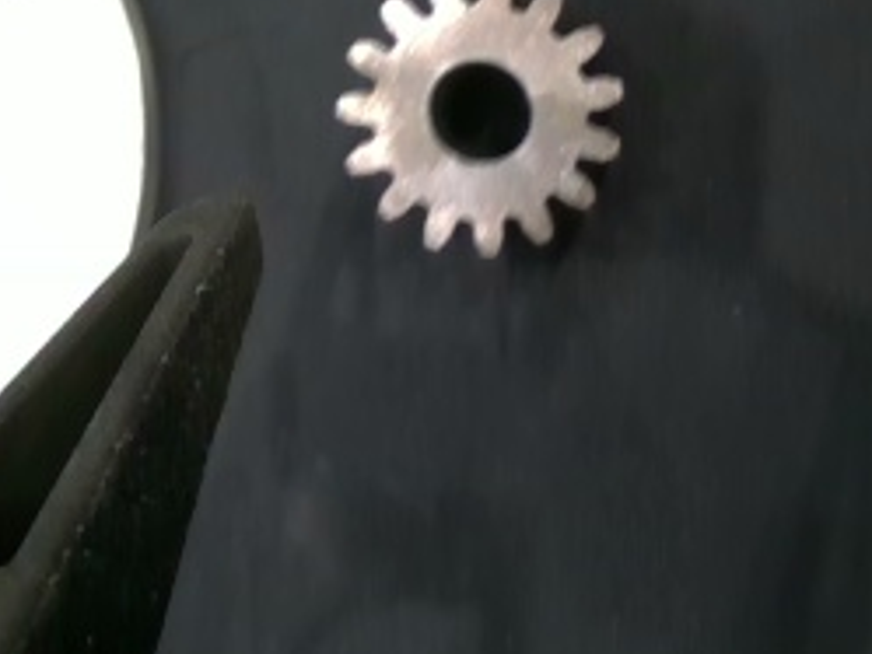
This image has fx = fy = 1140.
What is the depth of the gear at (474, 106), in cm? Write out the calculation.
Physical size ≈ 4.0 cm
Edges: (383, 15), (576, 208)
Size in pixels = √((576 - 383)² + (208 - 15)²) = 273 px
Distance from the camera = focal length × physical size / size in pixels = 1140 × 4.0 / 273 = 16.7 cm
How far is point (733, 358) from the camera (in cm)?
19.8
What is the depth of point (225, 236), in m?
0.113
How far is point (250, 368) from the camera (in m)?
0.199
